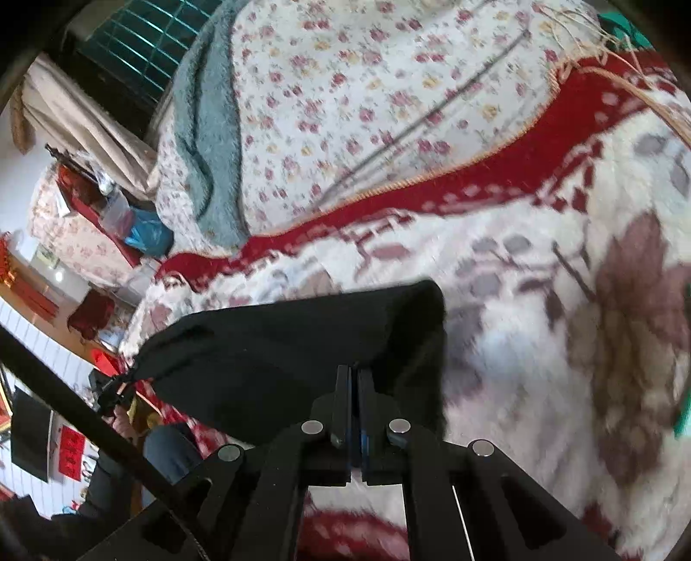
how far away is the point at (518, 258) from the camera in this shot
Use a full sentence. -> The point at (518, 258) has a depth from the camera of 190 mm.
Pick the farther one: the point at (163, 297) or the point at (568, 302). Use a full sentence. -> Of the point at (163, 297) and the point at (568, 302), the one farther from the camera is the point at (163, 297).
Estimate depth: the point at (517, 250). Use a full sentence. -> From the viewpoint of this photo, the point at (517, 250) is 196 mm away.
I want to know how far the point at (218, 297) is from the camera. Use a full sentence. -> From where the picture was taken, the point at (218, 297) is about 537 mm away.
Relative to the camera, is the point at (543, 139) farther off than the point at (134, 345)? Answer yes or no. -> no
